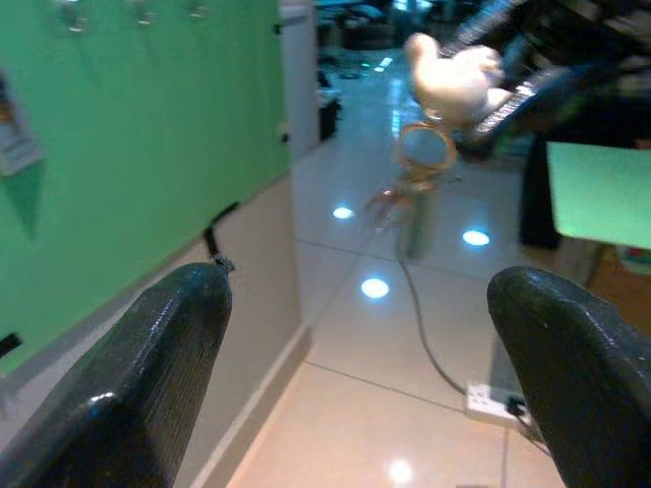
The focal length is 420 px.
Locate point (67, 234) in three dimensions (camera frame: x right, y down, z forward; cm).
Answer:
(-27.4, -1.3, 43.4)

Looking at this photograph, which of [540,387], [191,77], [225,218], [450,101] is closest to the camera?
[540,387]

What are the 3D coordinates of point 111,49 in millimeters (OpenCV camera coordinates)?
(-230, -207, 435)

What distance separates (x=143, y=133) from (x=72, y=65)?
0.350 feet

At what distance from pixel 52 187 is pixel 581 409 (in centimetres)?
47.0

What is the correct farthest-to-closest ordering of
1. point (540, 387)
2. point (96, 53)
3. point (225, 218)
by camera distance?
point (225, 218)
point (96, 53)
point (540, 387)

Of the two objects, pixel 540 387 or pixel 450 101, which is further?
pixel 450 101

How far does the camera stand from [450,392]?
3.432 feet

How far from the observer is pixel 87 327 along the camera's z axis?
0.49 m

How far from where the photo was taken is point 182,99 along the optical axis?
54.0cm

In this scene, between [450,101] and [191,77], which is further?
[191,77]

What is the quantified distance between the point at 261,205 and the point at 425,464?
0.66 meters

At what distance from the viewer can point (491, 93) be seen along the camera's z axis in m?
0.16

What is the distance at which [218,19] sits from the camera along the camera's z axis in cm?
56.8

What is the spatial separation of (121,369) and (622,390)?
0.242 ft

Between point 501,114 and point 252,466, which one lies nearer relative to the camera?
point 501,114

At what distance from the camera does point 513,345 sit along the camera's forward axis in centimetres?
9.1

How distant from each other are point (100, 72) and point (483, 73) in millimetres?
416

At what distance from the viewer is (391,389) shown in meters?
1.05

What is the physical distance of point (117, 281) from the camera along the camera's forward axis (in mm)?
511

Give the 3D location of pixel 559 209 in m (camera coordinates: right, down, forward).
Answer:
(0.398, -0.063, 0.720)

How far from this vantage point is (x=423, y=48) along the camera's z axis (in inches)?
6.84

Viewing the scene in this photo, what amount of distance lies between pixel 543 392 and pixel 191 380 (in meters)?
0.07
